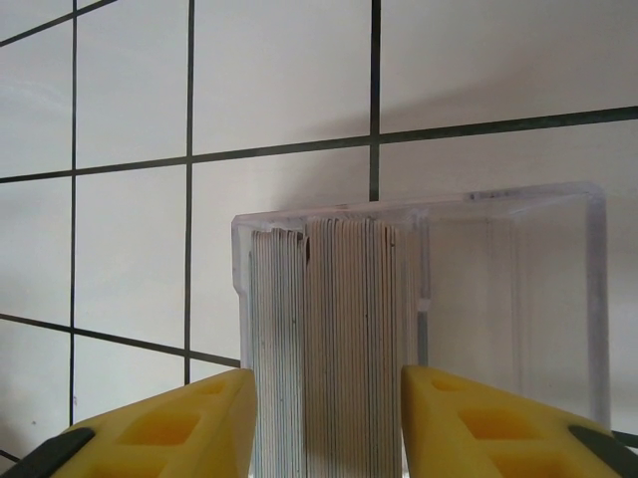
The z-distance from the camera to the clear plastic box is 13.5 cm.
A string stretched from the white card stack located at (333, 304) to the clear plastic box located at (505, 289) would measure 7.2 cm.
